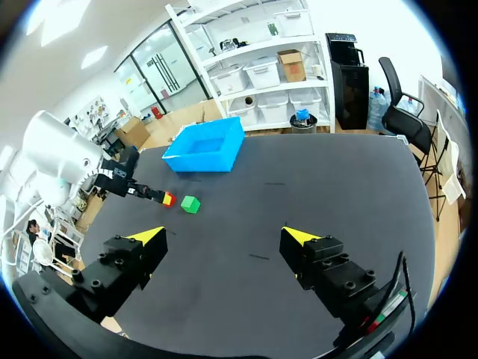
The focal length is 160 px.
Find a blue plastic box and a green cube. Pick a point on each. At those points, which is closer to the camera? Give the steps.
Blue plastic box: pixel (206, 147), depth ≈ 53.9 cm
Green cube: pixel (190, 203), depth ≈ 35.4 cm
Comparison: 35.4 < 53.9
Closer: green cube
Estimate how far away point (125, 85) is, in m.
3.55
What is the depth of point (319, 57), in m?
1.08
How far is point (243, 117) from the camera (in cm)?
158.9
